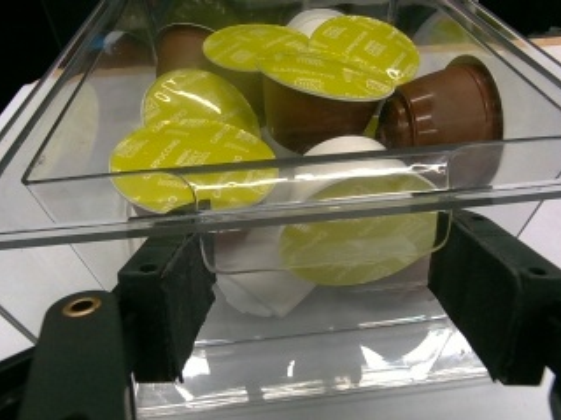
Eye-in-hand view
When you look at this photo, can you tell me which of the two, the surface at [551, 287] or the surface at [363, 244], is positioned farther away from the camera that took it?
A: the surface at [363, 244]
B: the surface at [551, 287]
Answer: A: the surface at [363, 244]
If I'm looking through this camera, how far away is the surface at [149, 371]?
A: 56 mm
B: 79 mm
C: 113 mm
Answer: B: 79 mm
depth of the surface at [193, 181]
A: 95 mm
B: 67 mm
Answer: A: 95 mm
